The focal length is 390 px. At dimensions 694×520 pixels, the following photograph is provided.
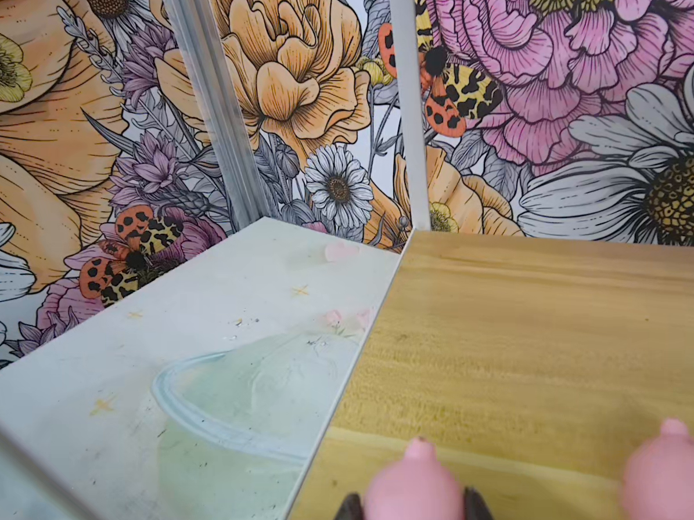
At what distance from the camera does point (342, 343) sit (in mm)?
411

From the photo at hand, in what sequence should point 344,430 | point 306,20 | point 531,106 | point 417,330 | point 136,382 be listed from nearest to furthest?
point 344,430, point 417,330, point 531,106, point 136,382, point 306,20

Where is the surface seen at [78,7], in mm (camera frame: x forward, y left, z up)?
(518, 291, 262)

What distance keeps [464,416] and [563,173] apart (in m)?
0.33

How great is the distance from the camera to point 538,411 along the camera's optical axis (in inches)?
4.93

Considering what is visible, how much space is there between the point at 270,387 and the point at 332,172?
1.040 ft

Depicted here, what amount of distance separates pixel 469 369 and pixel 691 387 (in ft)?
0.26

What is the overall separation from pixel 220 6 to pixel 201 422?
1.648ft

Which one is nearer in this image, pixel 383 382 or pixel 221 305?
pixel 383 382

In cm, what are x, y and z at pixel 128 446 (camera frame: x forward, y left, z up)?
(35.6, 18.1, -14.9)

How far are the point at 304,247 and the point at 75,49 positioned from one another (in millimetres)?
326

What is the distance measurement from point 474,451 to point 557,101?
342 mm

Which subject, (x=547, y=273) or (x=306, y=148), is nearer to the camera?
(x=547, y=273)

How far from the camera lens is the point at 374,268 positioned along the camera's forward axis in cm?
51.6

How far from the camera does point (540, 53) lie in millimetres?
344

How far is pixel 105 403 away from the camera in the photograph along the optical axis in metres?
0.40

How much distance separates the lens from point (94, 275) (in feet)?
1.90

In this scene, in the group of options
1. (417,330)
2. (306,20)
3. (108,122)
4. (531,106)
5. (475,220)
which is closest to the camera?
(417,330)

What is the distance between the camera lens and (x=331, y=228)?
0.65 m

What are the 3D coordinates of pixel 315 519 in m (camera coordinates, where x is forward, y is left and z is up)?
(0.113, 0.009, -0.072)

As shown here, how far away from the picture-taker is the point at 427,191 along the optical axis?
0.758ft

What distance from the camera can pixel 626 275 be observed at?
175 mm

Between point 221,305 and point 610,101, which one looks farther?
point 221,305
